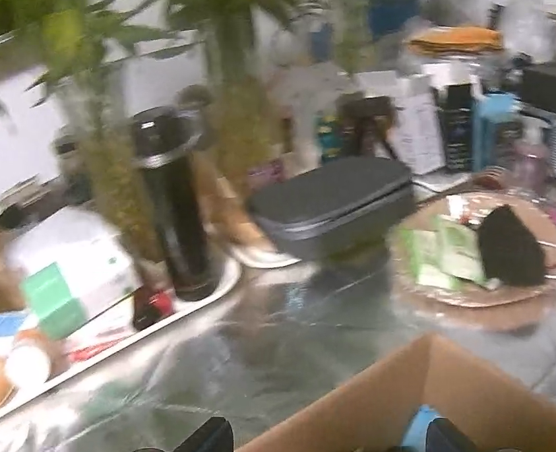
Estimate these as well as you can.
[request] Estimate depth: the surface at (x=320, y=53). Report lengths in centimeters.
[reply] Its depth is about 126.0 cm.
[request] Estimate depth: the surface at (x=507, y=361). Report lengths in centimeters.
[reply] Its depth is about 44.9 cm.
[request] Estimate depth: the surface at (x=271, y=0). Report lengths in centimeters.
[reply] Its depth is about 70.5 cm.
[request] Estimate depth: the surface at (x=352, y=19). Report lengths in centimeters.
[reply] Its depth is about 80.2 cm.
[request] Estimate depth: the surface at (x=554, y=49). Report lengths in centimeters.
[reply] Its depth is about 82.3 cm.
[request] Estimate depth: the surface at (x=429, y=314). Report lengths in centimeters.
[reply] Its depth is about 52.7 cm.
